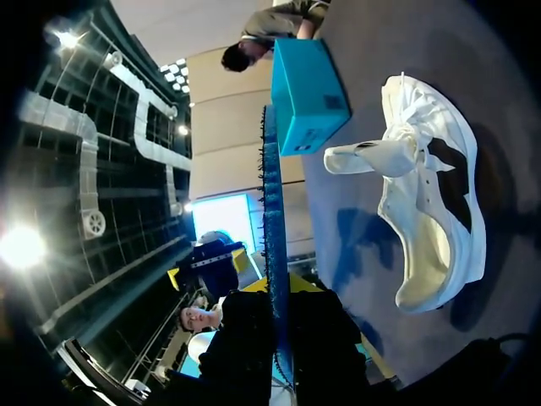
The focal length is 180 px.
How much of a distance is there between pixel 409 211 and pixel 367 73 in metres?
0.288

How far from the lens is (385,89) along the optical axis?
17.4 centimetres

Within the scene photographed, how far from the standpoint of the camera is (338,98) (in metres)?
0.360

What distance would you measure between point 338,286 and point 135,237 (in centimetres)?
513.0

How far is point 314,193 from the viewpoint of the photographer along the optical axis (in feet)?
2.737

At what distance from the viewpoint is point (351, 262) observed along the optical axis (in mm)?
520

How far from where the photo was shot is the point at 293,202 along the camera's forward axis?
6.676 feet

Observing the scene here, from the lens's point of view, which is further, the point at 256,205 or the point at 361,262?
the point at 256,205

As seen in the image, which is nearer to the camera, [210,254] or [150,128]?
[210,254]

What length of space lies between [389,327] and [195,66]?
10.367 feet

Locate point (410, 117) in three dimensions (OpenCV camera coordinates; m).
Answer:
(0.128, -0.090, 0.127)

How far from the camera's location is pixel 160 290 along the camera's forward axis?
406.7 centimetres

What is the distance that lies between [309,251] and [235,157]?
4.842 feet

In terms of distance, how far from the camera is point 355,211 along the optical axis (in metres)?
0.454

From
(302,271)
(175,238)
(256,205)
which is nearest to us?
(256,205)

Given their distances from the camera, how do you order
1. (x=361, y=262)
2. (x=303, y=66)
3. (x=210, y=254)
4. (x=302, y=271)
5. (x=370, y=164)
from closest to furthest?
(x=370, y=164) < (x=210, y=254) < (x=303, y=66) < (x=361, y=262) < (x=302, y=271)

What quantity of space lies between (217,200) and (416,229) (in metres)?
1.895

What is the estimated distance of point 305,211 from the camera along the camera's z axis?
2.078 meters

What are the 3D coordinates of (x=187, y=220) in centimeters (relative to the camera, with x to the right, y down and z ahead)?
(-357.9, 45.4, 600.9)

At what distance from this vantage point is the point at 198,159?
198.8cm

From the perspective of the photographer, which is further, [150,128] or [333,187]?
[150,128]

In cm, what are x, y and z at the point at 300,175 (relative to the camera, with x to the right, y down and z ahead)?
(20.4, -37.3, 200.6)

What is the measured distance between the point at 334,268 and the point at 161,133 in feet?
20.636
